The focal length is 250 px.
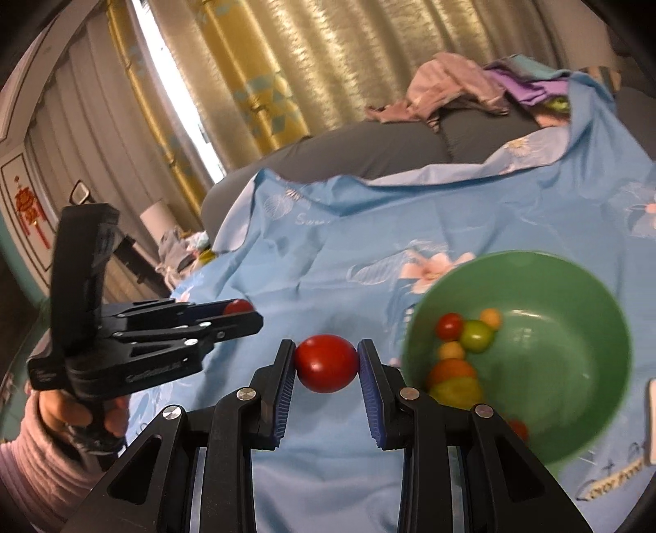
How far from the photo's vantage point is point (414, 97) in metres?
0.478

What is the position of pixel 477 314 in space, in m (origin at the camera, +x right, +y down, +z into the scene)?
(0.163, 0.036, 0.237)

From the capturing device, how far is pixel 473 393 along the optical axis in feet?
0.471

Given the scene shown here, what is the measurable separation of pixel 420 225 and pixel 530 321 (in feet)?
0.924

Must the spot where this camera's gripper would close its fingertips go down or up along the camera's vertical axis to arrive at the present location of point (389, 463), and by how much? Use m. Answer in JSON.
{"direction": "down", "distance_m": 0.102}

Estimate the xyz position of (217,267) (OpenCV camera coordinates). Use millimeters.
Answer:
(-298, -36, 648)

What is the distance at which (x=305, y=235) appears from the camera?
54.7 centimetres

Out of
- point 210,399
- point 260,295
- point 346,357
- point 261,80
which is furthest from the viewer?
point 261,80

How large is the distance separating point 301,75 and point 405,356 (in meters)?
1.077

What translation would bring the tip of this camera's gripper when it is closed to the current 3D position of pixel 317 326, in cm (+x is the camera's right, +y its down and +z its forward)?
(-1.3, 2.8, 22.2)

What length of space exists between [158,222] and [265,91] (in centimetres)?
80.3

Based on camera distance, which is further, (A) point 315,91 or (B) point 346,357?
(A) point 315,91

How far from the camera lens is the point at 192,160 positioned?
95.8cm

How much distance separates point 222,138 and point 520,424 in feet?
4.117

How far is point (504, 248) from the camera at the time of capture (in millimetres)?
310

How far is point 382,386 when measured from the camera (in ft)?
0.269

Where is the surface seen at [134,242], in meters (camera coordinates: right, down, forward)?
(-1.113, -0.224, 1.140)

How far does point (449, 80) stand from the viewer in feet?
1.305

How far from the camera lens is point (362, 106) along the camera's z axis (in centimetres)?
84.6

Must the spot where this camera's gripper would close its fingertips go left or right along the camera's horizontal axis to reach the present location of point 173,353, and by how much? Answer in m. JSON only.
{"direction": "left", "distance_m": 0.081}

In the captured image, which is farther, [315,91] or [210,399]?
[315,91]

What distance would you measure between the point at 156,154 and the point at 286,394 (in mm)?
1502

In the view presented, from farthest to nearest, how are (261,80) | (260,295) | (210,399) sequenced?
(261,80) → (260,295) → (210,399)

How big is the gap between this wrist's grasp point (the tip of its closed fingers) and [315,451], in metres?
0.138

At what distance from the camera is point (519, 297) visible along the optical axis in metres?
0.212

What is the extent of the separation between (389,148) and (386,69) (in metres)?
0.522
